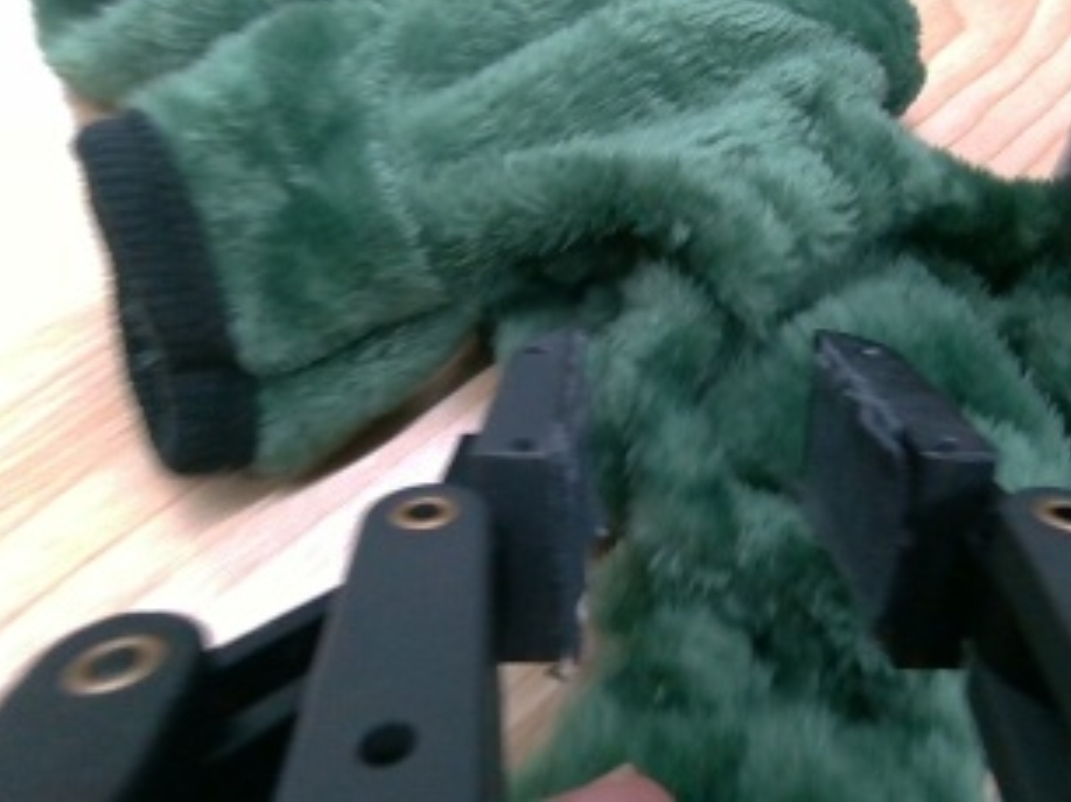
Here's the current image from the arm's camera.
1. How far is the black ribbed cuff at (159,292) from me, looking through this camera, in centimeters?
It's about 10.6 centimeters away.
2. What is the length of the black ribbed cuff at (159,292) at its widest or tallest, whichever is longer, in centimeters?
I'd guess 5.3 centimeters.
